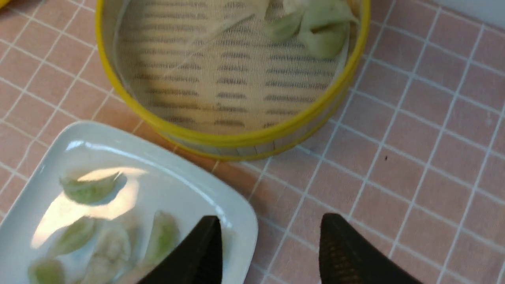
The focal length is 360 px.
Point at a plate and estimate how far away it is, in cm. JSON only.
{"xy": [163, 184], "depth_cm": 35.9}
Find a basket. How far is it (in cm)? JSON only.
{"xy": [257, 144], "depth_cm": 31.5}
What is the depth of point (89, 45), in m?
0.422
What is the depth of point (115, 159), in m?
0.371
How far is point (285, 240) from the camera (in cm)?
34.1
